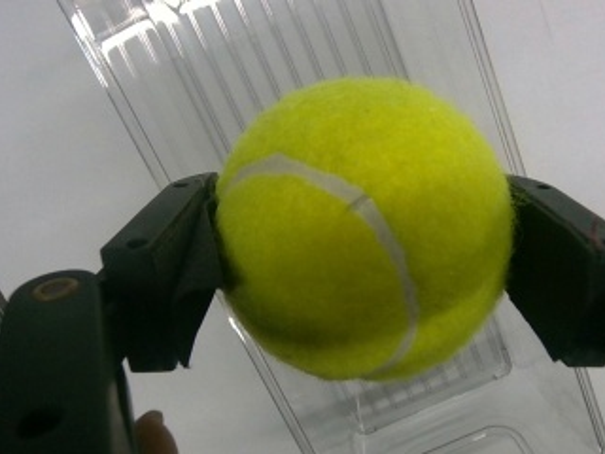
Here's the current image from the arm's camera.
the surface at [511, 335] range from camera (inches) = 8.2
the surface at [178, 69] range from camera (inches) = 7.1
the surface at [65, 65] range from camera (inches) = 7.1
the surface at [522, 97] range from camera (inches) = 7.1
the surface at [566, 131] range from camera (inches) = 7.3
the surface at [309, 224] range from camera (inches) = 2.5
